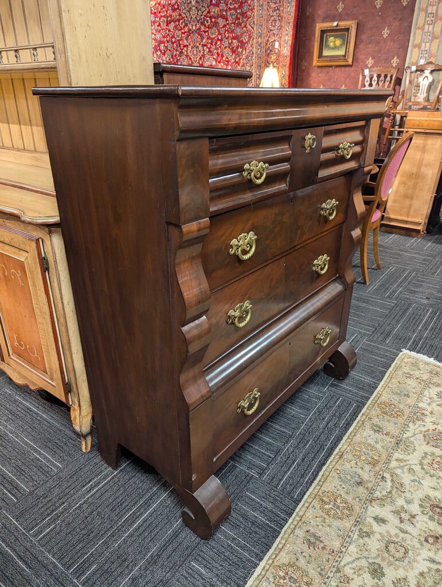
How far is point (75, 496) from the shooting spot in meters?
1.48

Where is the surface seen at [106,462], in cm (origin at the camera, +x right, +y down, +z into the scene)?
(-44, 65, 160)

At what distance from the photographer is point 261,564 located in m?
1.25

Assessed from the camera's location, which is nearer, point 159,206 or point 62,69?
point 159,206

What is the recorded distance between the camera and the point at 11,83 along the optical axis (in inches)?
80.0

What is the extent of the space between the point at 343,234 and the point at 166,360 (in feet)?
3.46

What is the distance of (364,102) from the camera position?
1.49 m

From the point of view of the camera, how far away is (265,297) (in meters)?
1.40

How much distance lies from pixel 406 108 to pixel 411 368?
353 cm

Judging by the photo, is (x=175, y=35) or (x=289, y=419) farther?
(x=175, y=35)

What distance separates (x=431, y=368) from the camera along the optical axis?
2160mm

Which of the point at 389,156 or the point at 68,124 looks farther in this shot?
the point at 389,156

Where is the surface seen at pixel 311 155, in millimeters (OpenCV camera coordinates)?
(285, -438, 1314)

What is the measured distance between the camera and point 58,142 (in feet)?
3.79

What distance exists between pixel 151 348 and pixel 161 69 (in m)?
1.06

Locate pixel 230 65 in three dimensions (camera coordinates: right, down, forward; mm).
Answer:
(117, -2903, 5297)

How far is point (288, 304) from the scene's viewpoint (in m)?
1.56

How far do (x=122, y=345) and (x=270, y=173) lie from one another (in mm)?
667

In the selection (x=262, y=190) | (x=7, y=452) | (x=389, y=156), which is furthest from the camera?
(x=389, y=156)

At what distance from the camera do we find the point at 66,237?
1.29m

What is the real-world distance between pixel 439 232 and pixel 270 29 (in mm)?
3358

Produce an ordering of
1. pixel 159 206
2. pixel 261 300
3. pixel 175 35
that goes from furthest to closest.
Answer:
pixel 175 35 > pixel 261 300 > pixel 159 206

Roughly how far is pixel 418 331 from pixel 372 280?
747 mm
